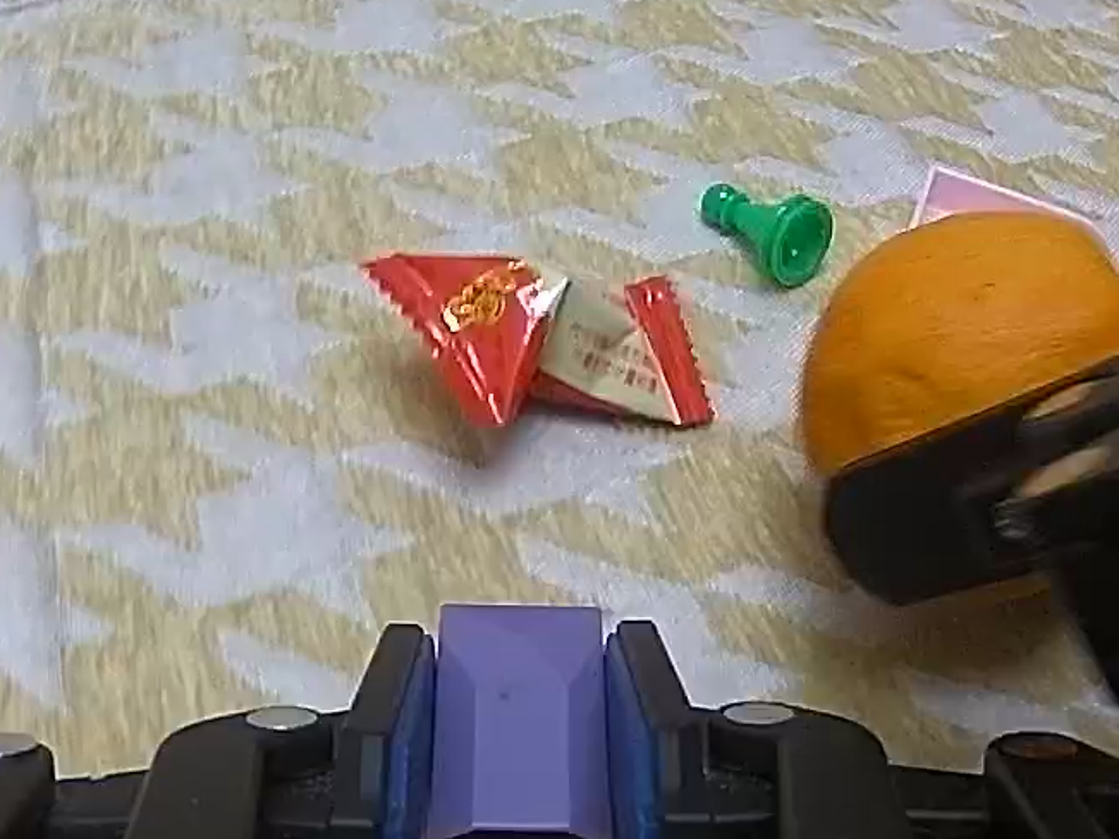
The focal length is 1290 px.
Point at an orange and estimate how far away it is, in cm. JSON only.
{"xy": [961, 317], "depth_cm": 15.3}
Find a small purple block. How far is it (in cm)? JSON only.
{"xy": [523, 798], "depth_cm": 13.1}
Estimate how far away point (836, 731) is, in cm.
10.1
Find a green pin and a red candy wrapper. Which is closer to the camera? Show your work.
Green pin: at (789, 232), depth ~ 22.8 cm
Red candy wrapper: at (617, 348), depth ~ 20.4 cm
Comparison: 20.4 < 22.8
Closer: red candy wrapper
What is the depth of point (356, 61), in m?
0.281
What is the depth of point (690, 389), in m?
0.212
